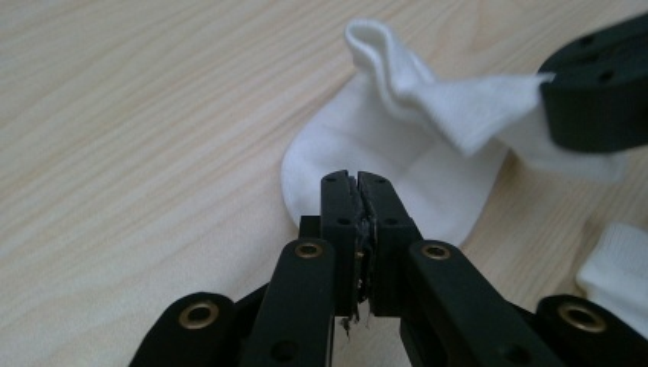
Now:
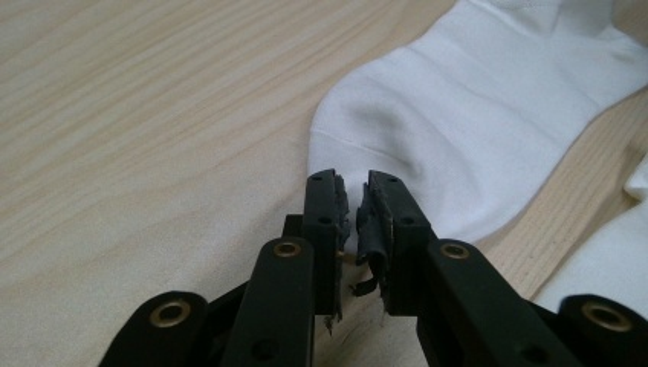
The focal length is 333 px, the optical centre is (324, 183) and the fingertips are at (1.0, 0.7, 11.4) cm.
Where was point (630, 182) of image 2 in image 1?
[581, 273]
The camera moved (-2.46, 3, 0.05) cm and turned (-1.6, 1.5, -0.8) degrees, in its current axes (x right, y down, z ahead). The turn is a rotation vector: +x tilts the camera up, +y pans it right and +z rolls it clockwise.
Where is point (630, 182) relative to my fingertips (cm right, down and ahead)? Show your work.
Same point in image 1: (581, 273)
Lens distortion: small
Without the rotation = (581, 273) rotated by (1.6, -1.5, 0.8) degrees = (564, 265)
Disparity in y = 265 - 182 = 83 px
Pixels from centre = 265 - 183 = 82 px
Depth = (focal length * move down - pixels from centre * move ahead) / disparity = (333 * 3 - 82 * 0.05) / 83 = (999 - 4.1) / 83 = 994.9 / 83 = 12.0 cm
Right of the camera ~ 11.2 cm
Down from the camera ~ 0.0 cm
Offset = (right, down, depth) - fingertips = (11.2, 0.0, 12.0) - (1.0, 0.7, 11.4) = (10.2, -0.7, 0.6) cm
Between the fingers? no
